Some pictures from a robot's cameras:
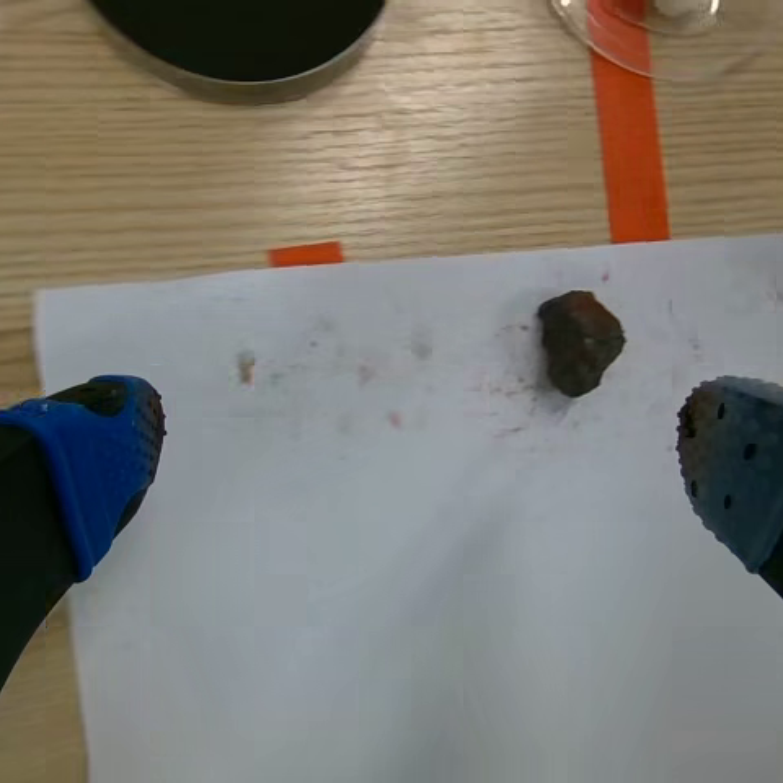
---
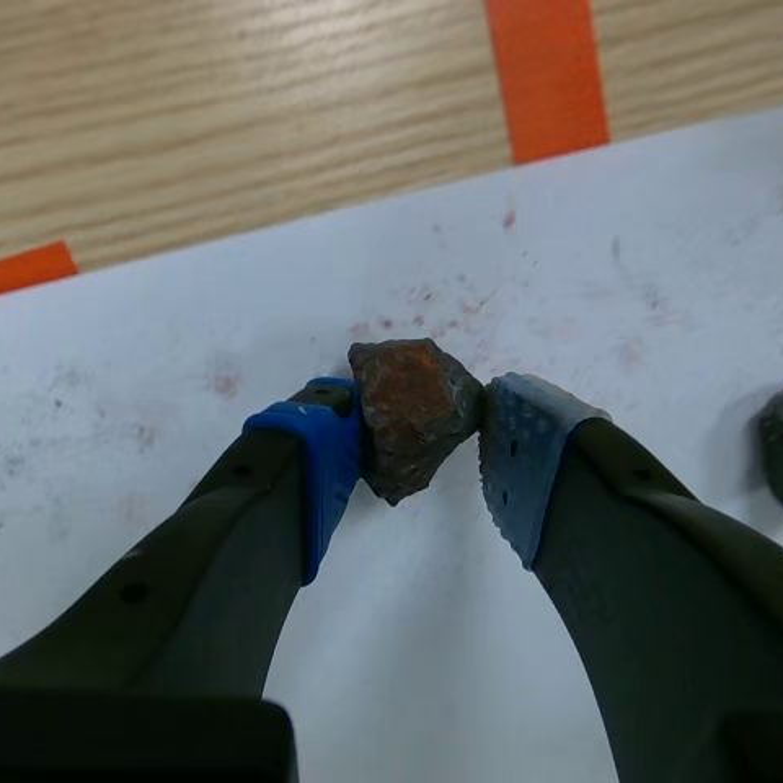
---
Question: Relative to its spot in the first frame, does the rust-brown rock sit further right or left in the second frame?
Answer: left

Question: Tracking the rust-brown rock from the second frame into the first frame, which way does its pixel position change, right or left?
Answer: right

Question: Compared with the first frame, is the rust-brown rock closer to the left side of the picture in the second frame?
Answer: yes

